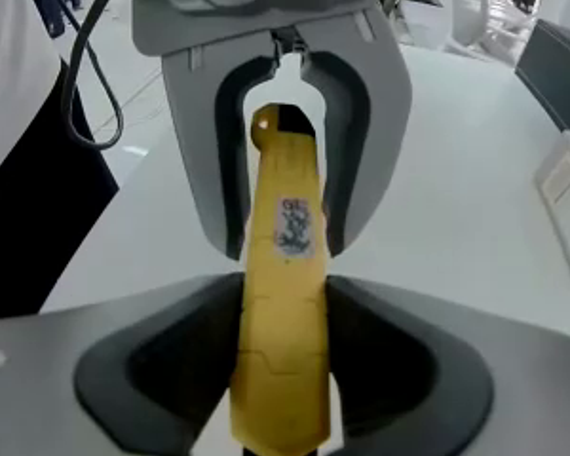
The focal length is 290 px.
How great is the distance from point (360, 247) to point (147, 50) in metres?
0.166

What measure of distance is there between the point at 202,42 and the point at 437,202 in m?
0.199

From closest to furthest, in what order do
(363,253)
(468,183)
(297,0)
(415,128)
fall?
1. (297,0)
2. (363,253)
3. (468,183)
4. (415,128)

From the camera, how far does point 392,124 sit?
0.358ft

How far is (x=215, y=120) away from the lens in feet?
0.363

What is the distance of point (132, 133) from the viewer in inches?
53.48

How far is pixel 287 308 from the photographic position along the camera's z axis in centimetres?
10.3

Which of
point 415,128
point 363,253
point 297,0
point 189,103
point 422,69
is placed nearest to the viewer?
point 297,0

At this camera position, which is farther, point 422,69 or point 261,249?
point 422,69

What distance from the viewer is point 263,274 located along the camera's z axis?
10.8 centimetres

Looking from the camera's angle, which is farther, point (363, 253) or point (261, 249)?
point (363, 253)

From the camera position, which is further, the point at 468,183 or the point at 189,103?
the point at 468,183

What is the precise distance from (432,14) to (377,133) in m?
3.117

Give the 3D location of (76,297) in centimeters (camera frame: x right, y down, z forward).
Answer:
(-12.6, 5.0, 16.2)

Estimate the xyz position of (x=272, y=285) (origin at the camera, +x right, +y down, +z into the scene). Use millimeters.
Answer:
(-4, 21, 107)

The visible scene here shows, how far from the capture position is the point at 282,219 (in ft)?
0.380

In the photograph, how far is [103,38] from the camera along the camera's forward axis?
1.946 m

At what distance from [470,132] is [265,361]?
0.942 ft

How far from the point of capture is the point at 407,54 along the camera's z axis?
33.4cm

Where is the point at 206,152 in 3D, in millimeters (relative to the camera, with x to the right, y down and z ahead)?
(-34, -31, 117)

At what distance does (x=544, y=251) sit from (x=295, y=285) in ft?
0.680

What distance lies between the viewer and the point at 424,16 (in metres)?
2.022

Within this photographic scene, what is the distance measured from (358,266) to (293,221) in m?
0.084
